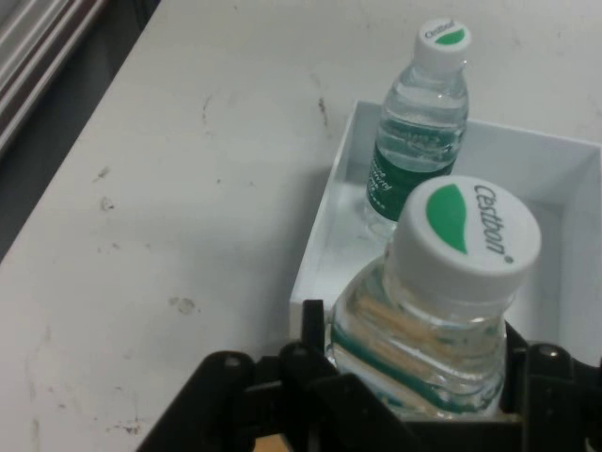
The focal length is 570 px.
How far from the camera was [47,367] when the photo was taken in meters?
0.403

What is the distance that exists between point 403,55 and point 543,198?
0.220m

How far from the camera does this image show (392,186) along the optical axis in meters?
0.407

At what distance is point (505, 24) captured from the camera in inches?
25.01

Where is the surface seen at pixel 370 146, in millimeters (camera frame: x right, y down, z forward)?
(59, -68, 489)

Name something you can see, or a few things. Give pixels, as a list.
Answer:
- cap (464, 235)

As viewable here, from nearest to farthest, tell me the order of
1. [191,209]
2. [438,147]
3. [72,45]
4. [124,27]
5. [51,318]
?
[438,147] → [51,318] → [191,209] → [72,45] → [124,27]

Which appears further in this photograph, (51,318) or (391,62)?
(391,62)

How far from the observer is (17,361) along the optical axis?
405 millimetres

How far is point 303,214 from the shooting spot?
1.586 feet

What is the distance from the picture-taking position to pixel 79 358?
408 mm

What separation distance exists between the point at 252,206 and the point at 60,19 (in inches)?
15.84

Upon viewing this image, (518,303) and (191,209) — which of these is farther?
(191,209)

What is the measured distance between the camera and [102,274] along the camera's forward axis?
0.448m

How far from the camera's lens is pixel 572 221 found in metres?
0.451

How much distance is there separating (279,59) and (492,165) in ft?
0.832

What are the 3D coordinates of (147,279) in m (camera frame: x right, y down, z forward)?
(-0.120, 0.042, 0.445)

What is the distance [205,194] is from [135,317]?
0.409 ft
